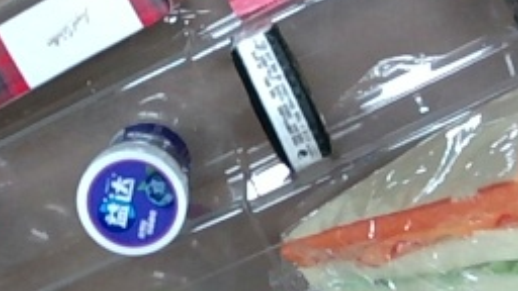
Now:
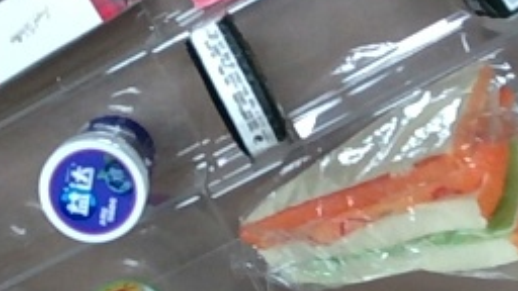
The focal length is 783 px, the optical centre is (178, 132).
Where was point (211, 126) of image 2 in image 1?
[247, 136]
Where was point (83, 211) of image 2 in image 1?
[122, 222]
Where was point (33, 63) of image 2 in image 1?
[70, 67]
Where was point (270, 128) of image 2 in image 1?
[315, 143]
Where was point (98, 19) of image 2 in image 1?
[138, 24]
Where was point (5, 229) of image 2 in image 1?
[26, 233]
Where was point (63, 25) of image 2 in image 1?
[103, 29]
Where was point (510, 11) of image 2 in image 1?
out of view
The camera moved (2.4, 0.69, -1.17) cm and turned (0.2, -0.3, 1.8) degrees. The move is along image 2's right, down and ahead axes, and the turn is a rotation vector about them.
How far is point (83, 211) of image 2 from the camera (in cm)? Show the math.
Same point in image 1: (122, 222)
Lens distortion: small
With the camera's turn undone = (122, 222) rotated by (-0.2, 0.3, -1.8) degrees = (129, 226)
Parallax in x = 129 - 83 = 46 px
Pixels from centre = 129 - 178 = -49 px
Depth = (focal length × move right - pixels from centre × move ahead) / parallax = (783 × 2.4 - (-49) × (-1.17)) / 46 = (1879.2 - 57.33) / 46 = 1821.87 / 46 = 39.6 cm
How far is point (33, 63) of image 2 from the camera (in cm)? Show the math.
Same point in image 1: (70, 67)
Lens distortion: small
With the camera's turn undone = (70, 67) rotated by (-0.2, 0.3, -1.8) degrees = (72, 73)
Parallax in x = 72 - 33 = 39 px
Pixels from centre = 72 - 178 = -106 px
Depth = (focal length × move right - pixels from centre × move ahead) / parallax = (783 × 2.4 - (-106) × (-1.17)) / 39 = (1879.2 - 124.02) / 39 = 1755.18 / 39 = 45.0 cm
